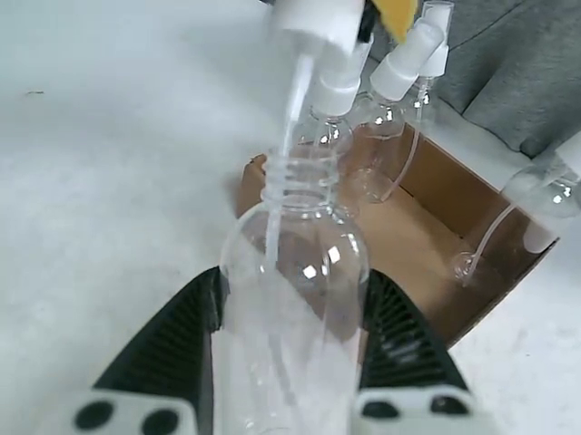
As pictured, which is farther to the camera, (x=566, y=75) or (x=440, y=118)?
(x=440, y=118)

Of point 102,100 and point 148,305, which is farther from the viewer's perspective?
point 102,100

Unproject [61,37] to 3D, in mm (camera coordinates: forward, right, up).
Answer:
(402, -233, 177)

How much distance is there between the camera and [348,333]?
13.5 cm

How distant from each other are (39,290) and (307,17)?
21.0 centimetres

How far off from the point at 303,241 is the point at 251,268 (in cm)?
1.8

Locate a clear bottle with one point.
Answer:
(295,273)

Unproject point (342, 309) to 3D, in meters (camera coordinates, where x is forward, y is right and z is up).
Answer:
(0.131, 0.014, -0.029)

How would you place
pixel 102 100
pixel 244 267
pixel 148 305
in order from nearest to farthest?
pixel 244 267 < pixel 148 305 < pixel 102 100

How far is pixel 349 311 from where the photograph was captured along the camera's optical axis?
13.1cm

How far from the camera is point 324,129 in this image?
0.746 ft

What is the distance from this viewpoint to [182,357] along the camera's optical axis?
91mm

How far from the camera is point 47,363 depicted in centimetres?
20.3

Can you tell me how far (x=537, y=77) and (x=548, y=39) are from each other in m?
0.04

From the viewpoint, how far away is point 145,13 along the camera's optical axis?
47.8 cm

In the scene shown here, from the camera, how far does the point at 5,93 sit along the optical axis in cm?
32.8

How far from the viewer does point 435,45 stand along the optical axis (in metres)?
0.21

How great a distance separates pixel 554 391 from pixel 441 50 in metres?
0.22
